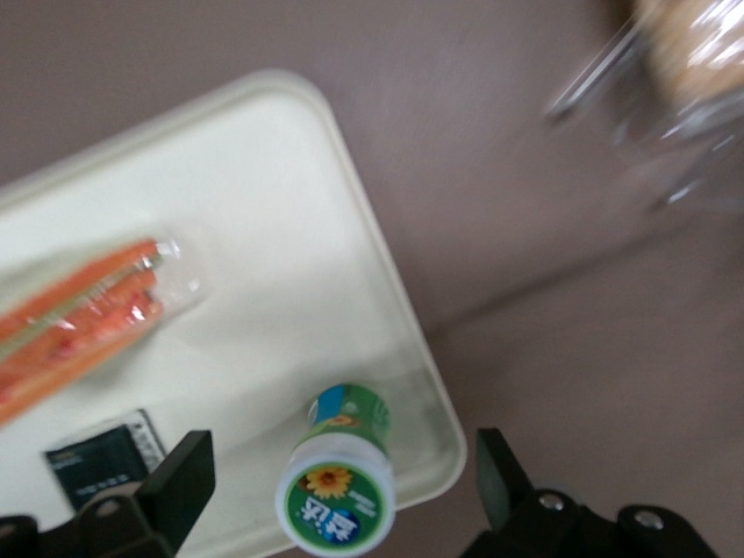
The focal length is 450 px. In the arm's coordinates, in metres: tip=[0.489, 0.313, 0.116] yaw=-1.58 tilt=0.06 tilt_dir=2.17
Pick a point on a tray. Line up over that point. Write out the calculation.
Tray: at (244, 171)
Going straight down, the gripper lands at: (371, 336)
Offset right in the picture ≈ -0.071 m
Offset up in the picture ≈ 0.098 m
Picture right, in the arm's axes = (cos(yaw), sin(yaw)) = (cos(-1.58), sin(-1.58)) = (-0.009, -1.000)
Picture up, in the arm's axes = (-sin(yaw), cos(yaw)) = (1.000, -0.009)
Move = offset right × picture right + offset up × picture up = -0.071 × (-0.009, -1.000) + 0.098 × (1.000, -0.009) = (0.099, 0.070) m
Target = tip + move = (0.489, 0.313) + (0.099, 0.070) = (0.588, 0.383) m
Length of the move = √(0.099² + 0.070²) = 0.121 m
Already lined up (within 0.02 m)? 0.121 ≥ 0.02, so no
